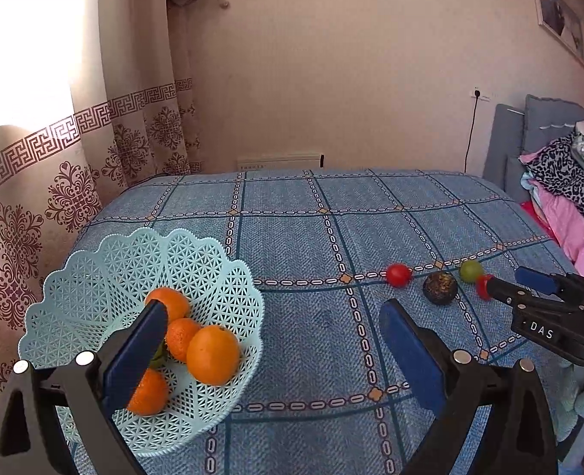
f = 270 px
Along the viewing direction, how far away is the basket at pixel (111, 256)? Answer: 22.9 cm
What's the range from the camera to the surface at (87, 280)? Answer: 20.8 cm
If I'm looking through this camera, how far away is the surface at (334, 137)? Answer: 120.5 cm
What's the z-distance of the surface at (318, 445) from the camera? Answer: 14.7 cm
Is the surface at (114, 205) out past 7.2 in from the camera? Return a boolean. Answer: True
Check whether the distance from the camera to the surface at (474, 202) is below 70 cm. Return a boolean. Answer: True
